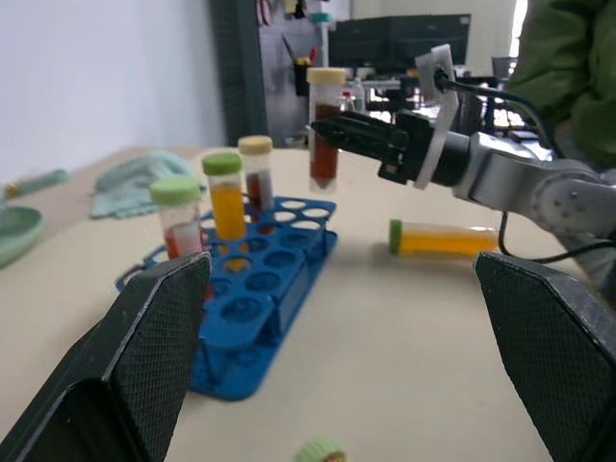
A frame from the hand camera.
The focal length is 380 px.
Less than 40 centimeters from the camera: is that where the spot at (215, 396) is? yes
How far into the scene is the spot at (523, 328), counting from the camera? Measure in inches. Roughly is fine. 3
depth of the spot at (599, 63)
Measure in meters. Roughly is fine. 0.68
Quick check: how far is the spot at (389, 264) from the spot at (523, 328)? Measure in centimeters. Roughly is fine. 31
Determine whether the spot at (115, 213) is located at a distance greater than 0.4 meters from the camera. yes
